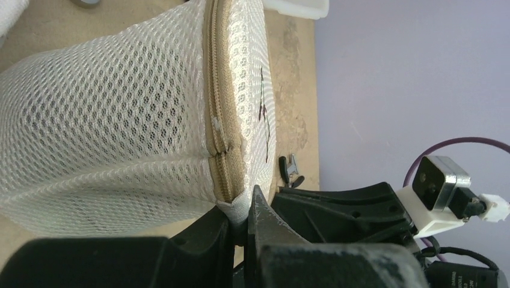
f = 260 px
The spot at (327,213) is eighteen centimetres above the table.
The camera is twenty-six centimetres above the table.
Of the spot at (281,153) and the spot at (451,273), the spot at (281,153) is lower.
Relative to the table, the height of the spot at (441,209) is twenty-seven centimetres.
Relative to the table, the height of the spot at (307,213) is sixteen centimetres.
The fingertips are seventeen centimetres off the table.
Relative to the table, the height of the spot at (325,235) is seventeen centimetres.
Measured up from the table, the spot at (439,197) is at twenty-six centimetres.
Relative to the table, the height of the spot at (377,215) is twenty-two centimetres.
